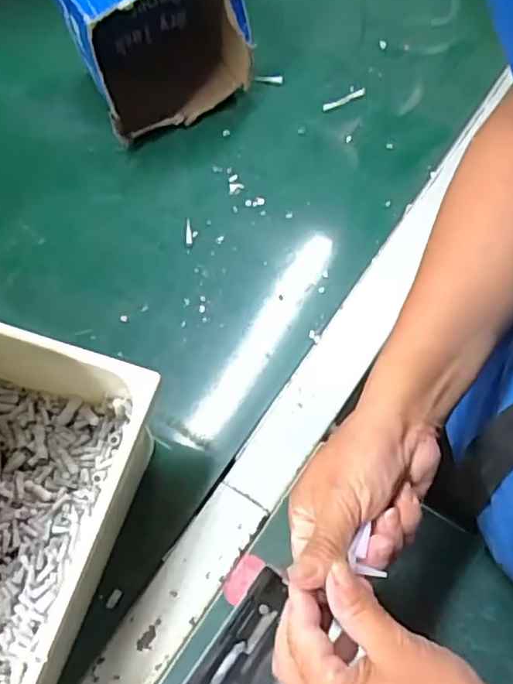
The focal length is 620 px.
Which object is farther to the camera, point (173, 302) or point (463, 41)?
point (463, 41)

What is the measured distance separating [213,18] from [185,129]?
0.384 ft

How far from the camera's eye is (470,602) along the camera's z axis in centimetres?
45.1

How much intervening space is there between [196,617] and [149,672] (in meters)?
0.05

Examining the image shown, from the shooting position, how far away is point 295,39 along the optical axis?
65.6 centimetres

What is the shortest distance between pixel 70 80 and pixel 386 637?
23.48 inches

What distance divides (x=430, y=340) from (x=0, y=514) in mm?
348

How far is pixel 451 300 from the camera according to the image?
0.33m

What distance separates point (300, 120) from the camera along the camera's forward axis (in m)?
0.63

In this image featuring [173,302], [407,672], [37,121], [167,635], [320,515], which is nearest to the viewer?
[407,672]

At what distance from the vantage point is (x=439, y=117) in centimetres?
63.0

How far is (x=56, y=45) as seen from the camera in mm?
656

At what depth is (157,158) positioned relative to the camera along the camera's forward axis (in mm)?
628

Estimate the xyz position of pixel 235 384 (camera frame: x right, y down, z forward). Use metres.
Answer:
(-0.018, 0.042, 0.553)

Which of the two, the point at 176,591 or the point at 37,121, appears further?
the point at 37,121

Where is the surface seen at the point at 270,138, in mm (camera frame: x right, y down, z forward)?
(15, -188, 627)

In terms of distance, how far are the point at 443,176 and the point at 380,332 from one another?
0.17m

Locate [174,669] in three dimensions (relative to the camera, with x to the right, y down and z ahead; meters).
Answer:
(-0.062, 0.250, 0.440)

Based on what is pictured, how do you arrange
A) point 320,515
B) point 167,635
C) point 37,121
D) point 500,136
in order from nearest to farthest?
point 320,515 → point 500,136 → point 167,635 → point 37,121

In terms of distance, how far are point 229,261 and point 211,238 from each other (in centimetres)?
2.8

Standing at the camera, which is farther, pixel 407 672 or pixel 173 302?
pixel 173 302

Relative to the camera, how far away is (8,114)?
2.108ft

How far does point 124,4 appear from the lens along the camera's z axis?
0.51 m
